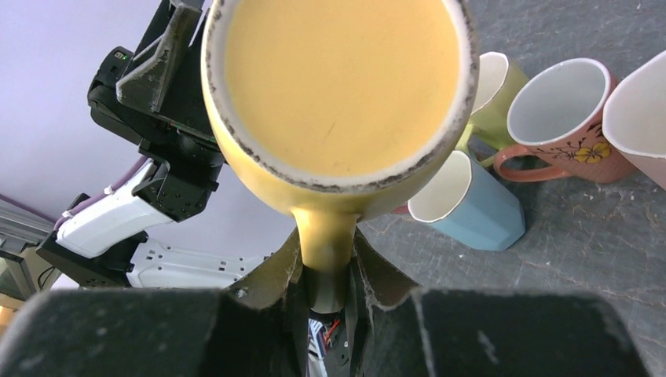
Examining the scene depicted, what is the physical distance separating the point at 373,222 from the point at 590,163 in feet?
1.234

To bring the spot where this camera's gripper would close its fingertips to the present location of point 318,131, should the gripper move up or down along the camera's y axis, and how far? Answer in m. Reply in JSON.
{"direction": "up", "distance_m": 0.029}

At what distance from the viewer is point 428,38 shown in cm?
7.3

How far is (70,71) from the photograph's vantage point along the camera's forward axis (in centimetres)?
63.0

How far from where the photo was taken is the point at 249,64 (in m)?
0.069

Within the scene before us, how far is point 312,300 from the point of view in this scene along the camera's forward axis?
0.109m

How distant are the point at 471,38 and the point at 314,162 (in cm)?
4.4

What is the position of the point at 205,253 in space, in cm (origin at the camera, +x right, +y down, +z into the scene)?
(-18.8, 9.5, 50.6)

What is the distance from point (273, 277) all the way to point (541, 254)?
34.2 cm

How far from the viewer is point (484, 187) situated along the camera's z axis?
0.319 m

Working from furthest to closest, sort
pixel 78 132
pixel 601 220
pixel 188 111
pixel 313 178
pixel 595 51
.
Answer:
pixel 78 132, pixel 595 51, pixel 601 220, pixel 188 111, pixel 313 178

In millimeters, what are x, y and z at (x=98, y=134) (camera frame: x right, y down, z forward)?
(-471, -111, 681)

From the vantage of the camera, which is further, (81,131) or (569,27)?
(81,131)

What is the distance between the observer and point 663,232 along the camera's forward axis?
267 mm

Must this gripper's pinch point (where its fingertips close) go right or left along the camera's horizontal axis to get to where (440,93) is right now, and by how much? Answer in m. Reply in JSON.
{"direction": "right", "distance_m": 0.025}

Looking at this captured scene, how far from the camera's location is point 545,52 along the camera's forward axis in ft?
1.483

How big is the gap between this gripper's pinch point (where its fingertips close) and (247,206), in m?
0.689

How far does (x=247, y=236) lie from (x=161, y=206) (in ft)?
1.656

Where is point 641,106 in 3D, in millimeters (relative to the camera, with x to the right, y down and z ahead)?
(206, -55, 224)

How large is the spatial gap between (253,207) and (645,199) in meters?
0.699

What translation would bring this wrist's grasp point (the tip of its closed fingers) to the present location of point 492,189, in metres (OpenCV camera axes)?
(0.156, -0.017, 0.176)

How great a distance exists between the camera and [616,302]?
10.69 inches

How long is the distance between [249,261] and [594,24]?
547mm

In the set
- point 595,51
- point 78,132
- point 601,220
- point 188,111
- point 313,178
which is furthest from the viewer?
point 78,132

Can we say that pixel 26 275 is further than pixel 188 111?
Yes

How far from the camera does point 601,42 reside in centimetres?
38.6

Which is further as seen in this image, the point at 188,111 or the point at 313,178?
the point at 188,111
